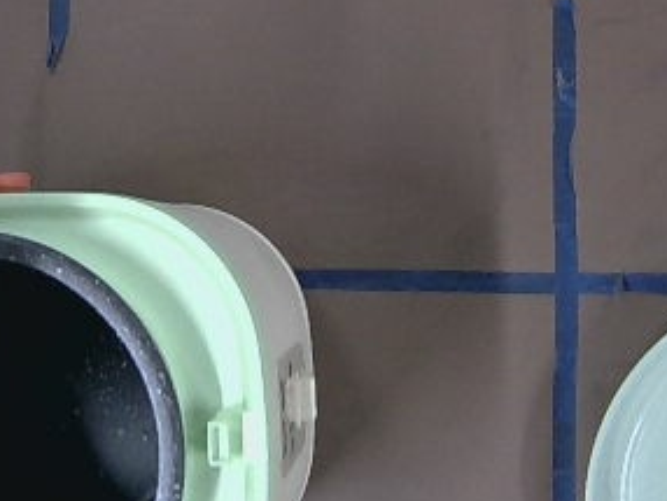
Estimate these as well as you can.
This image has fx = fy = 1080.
Depth to the spot at pixel column 383, row 467, please.
Options: 70.6 in | 20.3 in | 30.7 in | 46.6 in
20.3 in

Depth reading at the spot at pixel column 108, row 8?
Options: 38.9 in | 72.9 in | 20.8 in | 136.7 in
20.8 in

How far is the spot at pixel column 87, row 252 to the spot at pixel column 633, row 385?
Options: 39.9 in | 80.0 in | 9.9 in | 19.9 in
9.9 in

